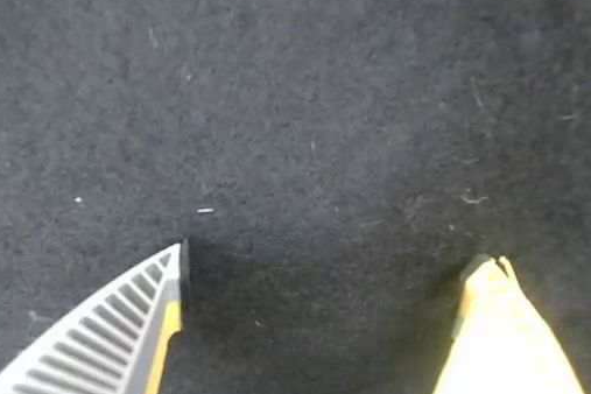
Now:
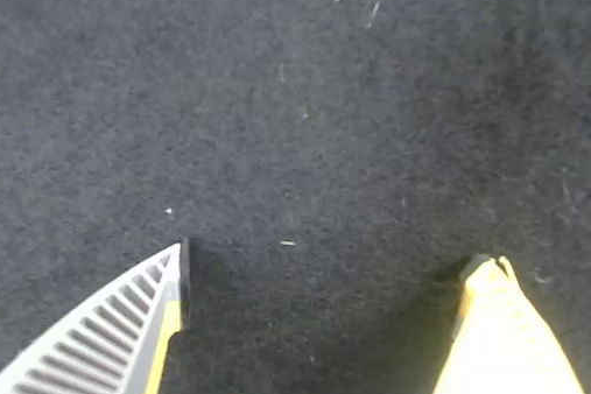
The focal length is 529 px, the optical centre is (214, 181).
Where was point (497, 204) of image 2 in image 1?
[411, 130]
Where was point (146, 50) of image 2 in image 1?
[12, 43]
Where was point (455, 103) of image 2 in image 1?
[340, 33]
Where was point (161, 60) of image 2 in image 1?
[29, 49]
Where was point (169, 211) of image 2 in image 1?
[79, 200]
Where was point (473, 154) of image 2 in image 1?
[373, 82]
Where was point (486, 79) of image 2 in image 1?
[367, 1]
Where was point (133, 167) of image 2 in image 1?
[32, 163]
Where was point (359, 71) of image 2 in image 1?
[232, 20]
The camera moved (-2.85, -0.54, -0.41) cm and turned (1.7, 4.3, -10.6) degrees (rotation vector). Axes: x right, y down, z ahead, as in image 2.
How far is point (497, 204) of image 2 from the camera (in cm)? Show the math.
In image 1: (411, 130)
Lens distortion: small
With the camera's turn undone = (411, 130) rotated by (-1.7, -4.3, 10.6) degrees = (371, 179)
Disparity in x = 371 - 497 = -126 px
Pixels from centre = 371 - 214 = 157 px
Depth = (focal length * move right - pixels from centre * move ahead) / disparity = (529 * (-2.85) - 157 * (-0.41)) / (-126) = (-1507.65 - (-64.37)) / (-126) = -1443.28 / (-126) = 11.5 cm
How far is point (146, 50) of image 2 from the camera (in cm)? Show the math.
In image 1: (12, 43)
Lens distortion: small
With the camera's turn undone = (12, 43) rotated by (-1.7, -4.3, 10.6) degrees = (-4, 17)
Disparity in x = -4 - 146 = -150 px
Pixels from centre = -4 - 214 = -218 px
Depth = (focal length * move right - pixels from centre * move ahead) / disparity = (529 * (-2.85) - (-218) * (-0.41)) / (-150) = (-1507.65 - 89.38) / (-150) = -1597.03 / (-150) = 10.6 cm
